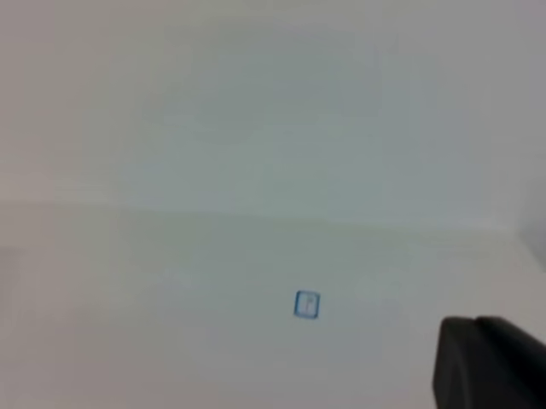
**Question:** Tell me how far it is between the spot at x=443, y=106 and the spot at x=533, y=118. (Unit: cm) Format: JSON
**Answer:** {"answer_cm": 10.6}

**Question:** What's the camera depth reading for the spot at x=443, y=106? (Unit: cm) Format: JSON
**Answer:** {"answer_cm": 57.8}

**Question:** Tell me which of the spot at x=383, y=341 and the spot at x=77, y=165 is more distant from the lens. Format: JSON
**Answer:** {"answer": "spot at x=77, y=165"}

